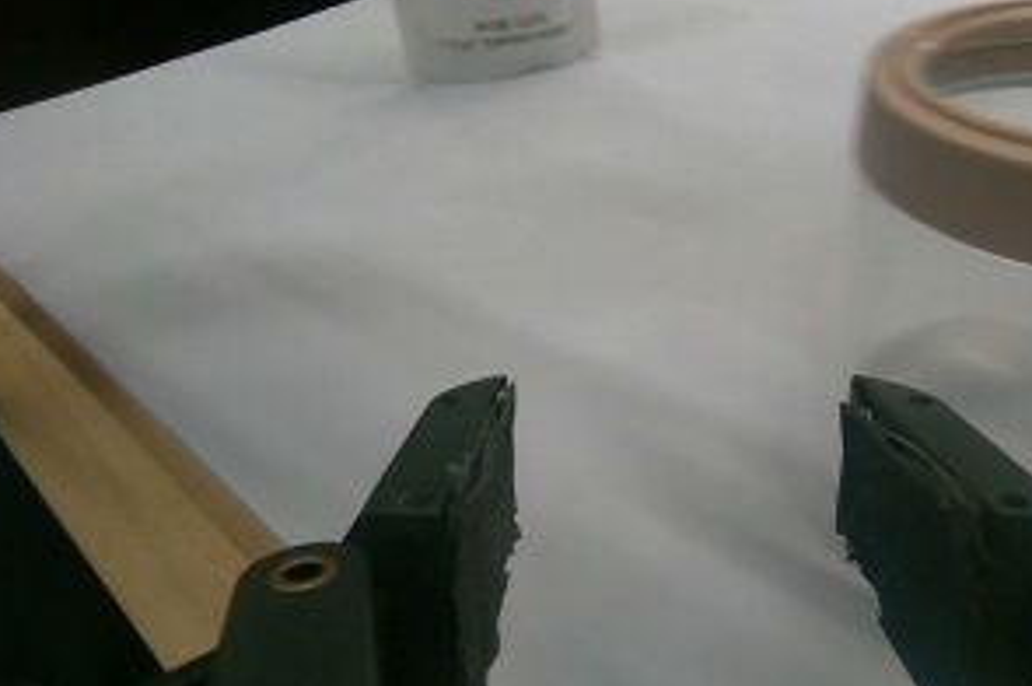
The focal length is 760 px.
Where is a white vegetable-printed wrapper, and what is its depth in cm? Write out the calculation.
Position in the image: (495, 26)
Opposite edges: (400, 26), (596, 26)
Size in pixels = 596 − 400 = 196 px
True size ≈ 10.0 cm
Depth = focal length × true size ÷ size in pixels = 760 × 10.0 ÷ 196 = 38.8 cm
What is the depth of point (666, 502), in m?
0.187
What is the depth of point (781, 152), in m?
0.312
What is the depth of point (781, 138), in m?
0.323
